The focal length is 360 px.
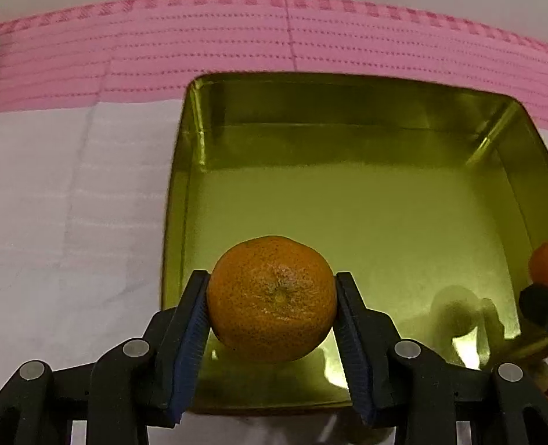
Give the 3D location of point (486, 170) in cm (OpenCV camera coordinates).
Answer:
(16.3, -3.6, 23.7)

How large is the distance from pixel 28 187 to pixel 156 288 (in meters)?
0.122

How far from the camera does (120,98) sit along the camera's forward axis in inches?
9.50

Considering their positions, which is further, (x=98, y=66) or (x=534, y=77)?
(x=534, y=77)

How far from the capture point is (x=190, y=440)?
0.493 ft

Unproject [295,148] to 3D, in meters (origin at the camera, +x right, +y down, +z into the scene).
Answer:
(0.014, -0.048, 0.230)

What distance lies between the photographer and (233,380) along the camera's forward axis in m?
0.167

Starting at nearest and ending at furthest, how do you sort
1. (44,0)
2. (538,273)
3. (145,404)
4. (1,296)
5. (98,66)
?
(145,404)
(538,273)
(1,296)
(98,66)
(44,0)

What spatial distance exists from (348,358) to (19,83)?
0.337 meters

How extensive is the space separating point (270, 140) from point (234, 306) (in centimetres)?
15.2

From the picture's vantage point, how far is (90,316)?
173 millimetres

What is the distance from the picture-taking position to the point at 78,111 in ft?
0.770

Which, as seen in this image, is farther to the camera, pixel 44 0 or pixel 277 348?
pixel 44 0

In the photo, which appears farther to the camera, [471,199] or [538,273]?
[471,199]

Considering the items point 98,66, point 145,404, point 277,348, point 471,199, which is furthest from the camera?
point 98,66

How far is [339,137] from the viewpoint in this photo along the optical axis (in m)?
0.236

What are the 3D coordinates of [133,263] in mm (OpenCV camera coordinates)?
(-78, 24, 189)

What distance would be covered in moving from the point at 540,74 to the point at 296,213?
1.156 ft

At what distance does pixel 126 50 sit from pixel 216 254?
0.207m

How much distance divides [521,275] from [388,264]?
4.12 inches

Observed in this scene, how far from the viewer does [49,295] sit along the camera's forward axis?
0.572 ft

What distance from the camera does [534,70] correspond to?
0.305m

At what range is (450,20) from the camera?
322 millimetres
